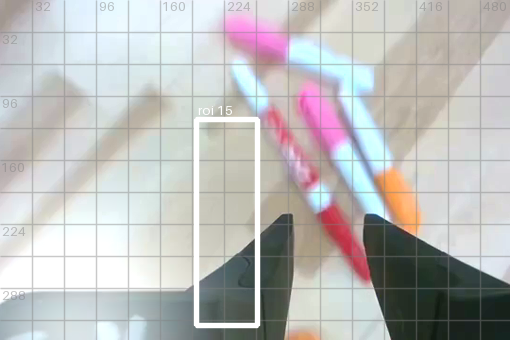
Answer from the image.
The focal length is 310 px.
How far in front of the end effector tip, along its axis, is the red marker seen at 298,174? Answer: About 61 millimetres.
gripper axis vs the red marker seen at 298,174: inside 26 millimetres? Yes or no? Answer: yes
